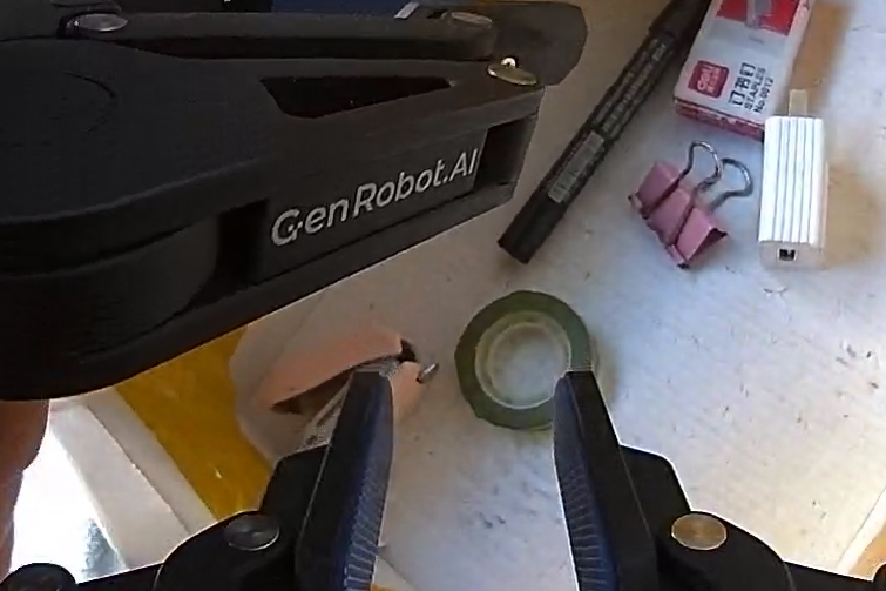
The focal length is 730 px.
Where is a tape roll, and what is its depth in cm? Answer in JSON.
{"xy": [528, 331], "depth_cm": 24.8}
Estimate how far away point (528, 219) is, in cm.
25.8
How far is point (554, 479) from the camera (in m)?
0.23
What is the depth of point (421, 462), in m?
0.25
